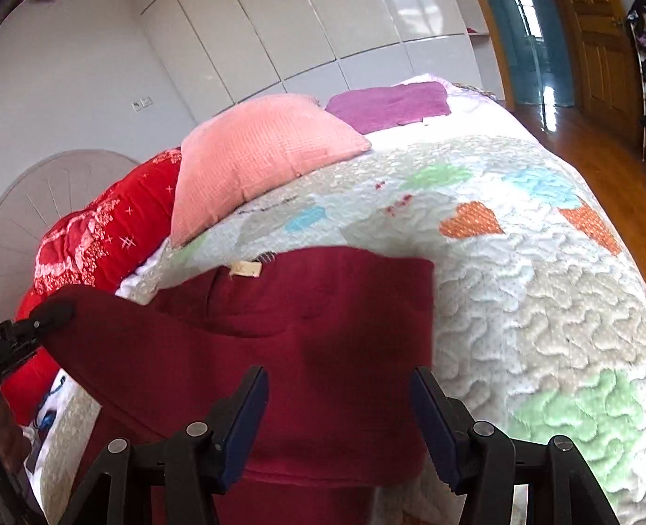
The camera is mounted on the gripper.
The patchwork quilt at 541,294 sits 165 millimetres from the camera.
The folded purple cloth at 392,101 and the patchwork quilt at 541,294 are 663 millimetres apart.
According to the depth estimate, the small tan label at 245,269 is 340 millimetres from the camera.
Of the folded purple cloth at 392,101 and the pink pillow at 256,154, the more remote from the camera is the folded purple cloth.
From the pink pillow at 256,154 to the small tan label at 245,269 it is 249 millimetres.
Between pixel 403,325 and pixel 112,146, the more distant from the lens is pixel 112,146.
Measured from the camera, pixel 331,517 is 110 millimetres away.
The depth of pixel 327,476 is 127 millimetres.
